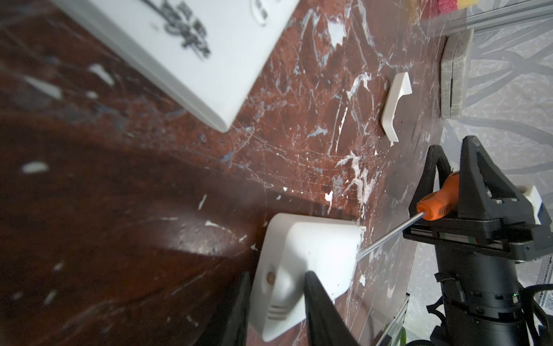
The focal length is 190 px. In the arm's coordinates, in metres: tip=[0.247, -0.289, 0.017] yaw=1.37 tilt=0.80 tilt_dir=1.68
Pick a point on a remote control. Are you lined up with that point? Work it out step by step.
Remote control: at (317, 251)
Spot straight below the gripper: (274, 284)
Gap right in the image ≈ 0.026 m
Gap up in the image ≈ 0.008 m
Image right, in the arm's axes = (cos(yaw), sin(yaw)) = (cos(1.37), sin(1.37)) = (0.199, 0.980)
Image up, in the arm's axes = (-sin(yaw), cos(yaw)) = (-0.980, 0.199)
Move = gap right · image right + gap up · image up = 0.026 · (0.199, 0.980) + 0.008 · (-0.980, 0.199) = (-0.003, 0.027) m
New position = tip + move = (0.247, -0.289) + (-0.003, 0.027) = (0.244, -0.262) m
Distance to move = √((-0.003)² + 0.027²) = 0.027 m
Lined up (within 0.02 m)? 0.027 ≥ 0.02, so no
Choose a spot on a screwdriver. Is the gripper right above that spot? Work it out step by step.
Screwdriver: at (438, 202)
Spot straight below the gripper: (274, 284)
Gap right in the image ≈ 0.197 m
Gap up in the image ≈ -0.006 m (as if seen from straight overhead; perspective puts the point's pixel above the landing spot)
Image right, in the arm's axes = (cos(yaw), sin(yaw)) = (cos(1.37), sin(1.37)) = (0.199, 0.980)
Image up, in the arm's axes = (-sin(yaw), cos(yaw)) = (-0.980, 0.199)
Move = gap right · image right + gap up · image up = 0.197 · (0.199, 0.980) + (-0.006) · (-0.980, 0.199) = (0.045, 0.192) m
New position = tip + move = (0.247, -0.289) + (0.045, 0.192) = (0.292, -0.097) m
Distance to move = √(0.045² + 0.192²) = 0.197 m
Lined up (within 0.02 m)? 0.197 ≥ 0.02, so no
